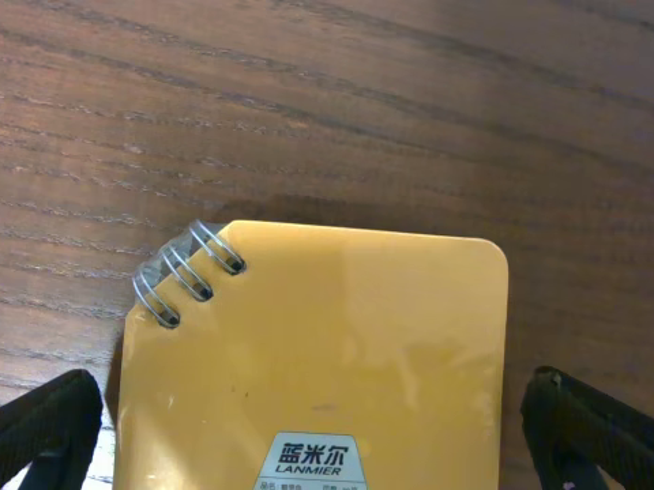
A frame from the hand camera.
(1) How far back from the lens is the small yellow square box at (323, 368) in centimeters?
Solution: Roughly 8.9 cm from the viewpoint.
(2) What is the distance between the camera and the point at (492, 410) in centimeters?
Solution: Roughly 9.4 cm.
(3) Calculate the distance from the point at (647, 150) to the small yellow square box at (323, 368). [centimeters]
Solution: The distance is about 9.5 cm.
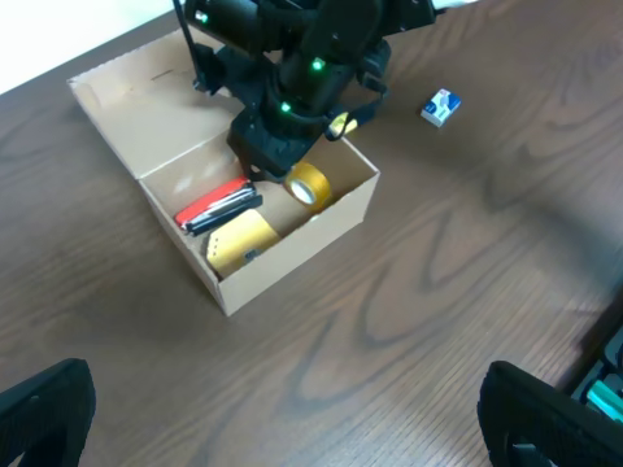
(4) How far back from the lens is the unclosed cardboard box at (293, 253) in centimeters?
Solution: Roughly 42.4 cm from the viewpoint.
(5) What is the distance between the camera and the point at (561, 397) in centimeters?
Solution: Roughly 7.7 cm.
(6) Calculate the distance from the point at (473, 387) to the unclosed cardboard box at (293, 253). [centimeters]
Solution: The distance is about 22.1 cm.
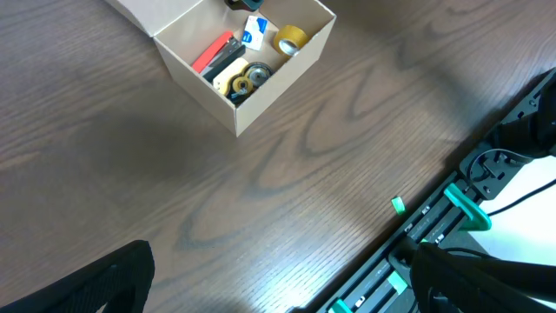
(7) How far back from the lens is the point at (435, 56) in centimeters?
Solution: Roughly 49.6 cm from the viewpoint.
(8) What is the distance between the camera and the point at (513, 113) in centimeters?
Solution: Roughly 43.8 cm.
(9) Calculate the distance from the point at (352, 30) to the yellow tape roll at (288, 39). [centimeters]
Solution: The distance is about 14.4 cm.
